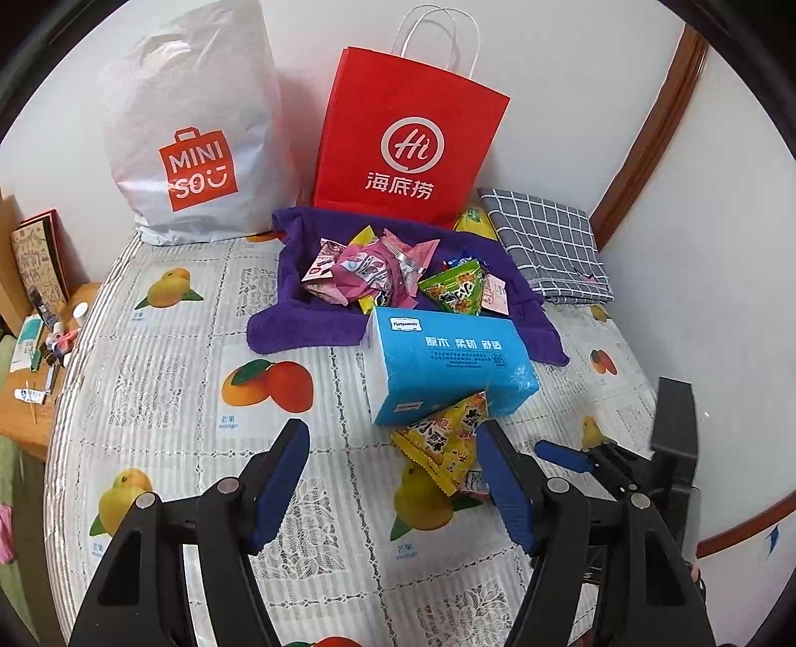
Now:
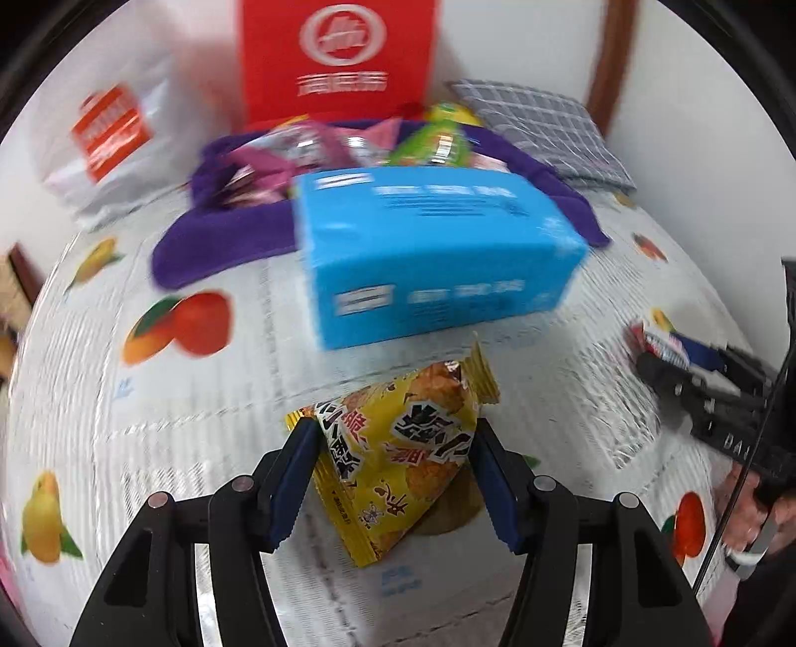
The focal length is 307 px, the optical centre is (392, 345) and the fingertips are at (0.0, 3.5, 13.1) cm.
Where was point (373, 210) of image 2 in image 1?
[421, 356]
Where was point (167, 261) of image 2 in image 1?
[264, 333]
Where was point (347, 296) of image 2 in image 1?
[401, 404]
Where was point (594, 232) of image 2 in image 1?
[557, 354]
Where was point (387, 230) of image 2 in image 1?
[428, 375]
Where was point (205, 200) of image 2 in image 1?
[293, 287]
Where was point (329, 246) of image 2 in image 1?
[395, 374]
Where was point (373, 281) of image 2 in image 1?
[416, 399]
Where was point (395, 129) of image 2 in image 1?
[432, 249]
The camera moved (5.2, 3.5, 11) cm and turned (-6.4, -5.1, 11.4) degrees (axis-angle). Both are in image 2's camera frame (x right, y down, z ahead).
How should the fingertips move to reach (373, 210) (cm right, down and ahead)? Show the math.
Same point in image 1: (421, 356)
Lens distortion: too large to triangulate
Depth by eye: about 12.3 cm
Right of the camera: about -0.8 cm
Down from the camera: about -5.8 cm
Offset = (right, down, depth) - fingertips = (-0.8, -5.8, 12.3) - (0.0, 3.5, 13.1) = (-0.8, -9.3, -0.8) cm
Would closing now pinch that exact spot? no
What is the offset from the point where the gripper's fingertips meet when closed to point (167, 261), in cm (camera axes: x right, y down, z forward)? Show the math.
Same point in image 1: (264, 333)
Lens distortion: too large to triangulate
Depth by eye: about 15.4 cm
Right of the camera: about -14.5 cm
Down from the camera: about -5.5 cm
Offset = (right, down, depth) - fingertips = (-14.5, -5.5, 15.4) - (0.0, 3.5, 13.1) = (-14.5, -9.0, 2.3) cm
Would closing now pinch that exact spot? no
